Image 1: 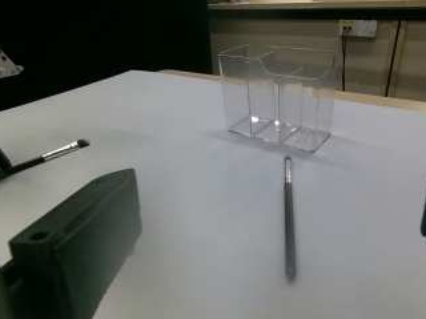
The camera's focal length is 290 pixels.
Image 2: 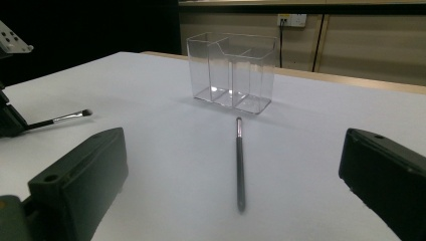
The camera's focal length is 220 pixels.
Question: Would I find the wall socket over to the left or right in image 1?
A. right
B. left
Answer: A.

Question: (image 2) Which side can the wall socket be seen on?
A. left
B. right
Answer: B.

